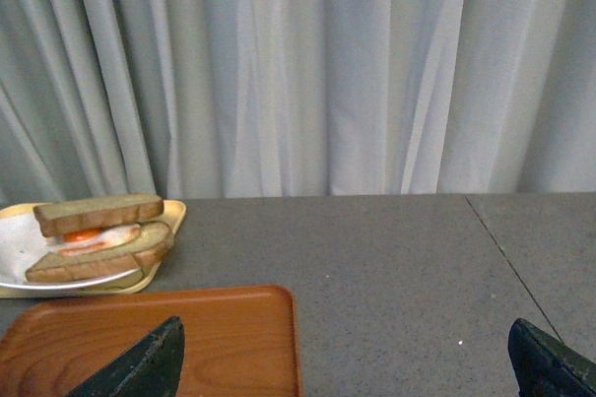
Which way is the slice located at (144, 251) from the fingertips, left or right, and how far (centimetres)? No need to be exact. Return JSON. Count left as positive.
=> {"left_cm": 21}
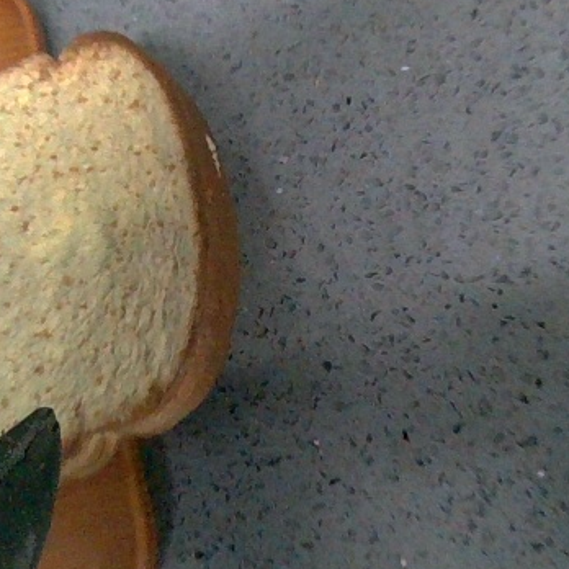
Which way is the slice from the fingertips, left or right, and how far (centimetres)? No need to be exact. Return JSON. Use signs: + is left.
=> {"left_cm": 7}
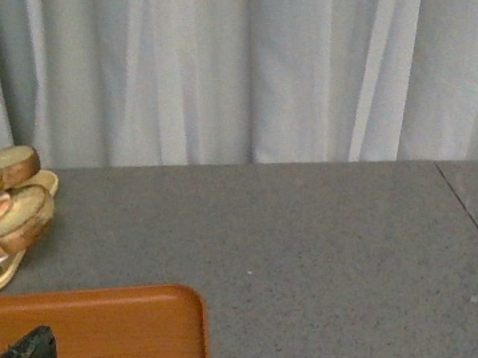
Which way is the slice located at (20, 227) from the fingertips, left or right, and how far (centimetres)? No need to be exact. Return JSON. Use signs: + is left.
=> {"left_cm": 20}
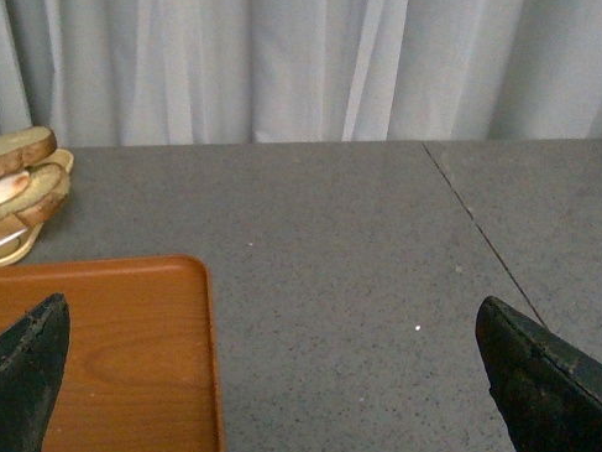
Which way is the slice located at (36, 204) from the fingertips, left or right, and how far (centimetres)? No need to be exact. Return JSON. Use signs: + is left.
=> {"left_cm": 20}
